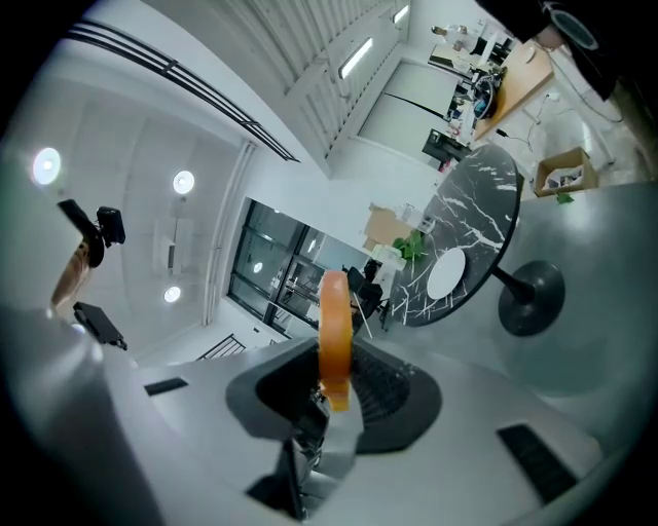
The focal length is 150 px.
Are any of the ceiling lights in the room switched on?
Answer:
Yes, several of the ceiling lights are on.
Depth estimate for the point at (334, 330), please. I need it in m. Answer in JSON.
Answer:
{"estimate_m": 0.09}
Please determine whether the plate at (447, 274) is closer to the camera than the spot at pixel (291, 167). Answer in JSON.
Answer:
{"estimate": true}
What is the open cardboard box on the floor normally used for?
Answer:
It is normally used for storing or carrying things.
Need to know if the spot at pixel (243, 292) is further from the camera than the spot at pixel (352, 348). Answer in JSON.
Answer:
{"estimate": true}
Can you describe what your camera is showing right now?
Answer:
A tilted fisheye view shows a bright white room with an orange ring-shaped object at the gripper, a round dark marbled table with a white disc on it, and a cluttered desk in the background.
